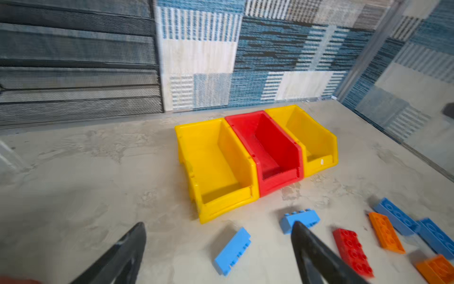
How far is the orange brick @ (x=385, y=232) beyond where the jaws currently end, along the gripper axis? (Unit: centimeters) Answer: 13 centimeters.
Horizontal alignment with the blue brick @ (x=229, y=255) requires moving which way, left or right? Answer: Pretty sure it's right.
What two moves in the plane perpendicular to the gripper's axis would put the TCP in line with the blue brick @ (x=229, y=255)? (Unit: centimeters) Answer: Go 1 centimeter right and 16 centimeters down.
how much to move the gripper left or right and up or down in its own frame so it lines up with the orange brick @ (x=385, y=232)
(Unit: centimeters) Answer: It's 32 centimeters right and 20 centimeters down.
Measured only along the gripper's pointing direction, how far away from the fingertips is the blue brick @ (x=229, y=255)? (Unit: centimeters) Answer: About 7 centimeters.
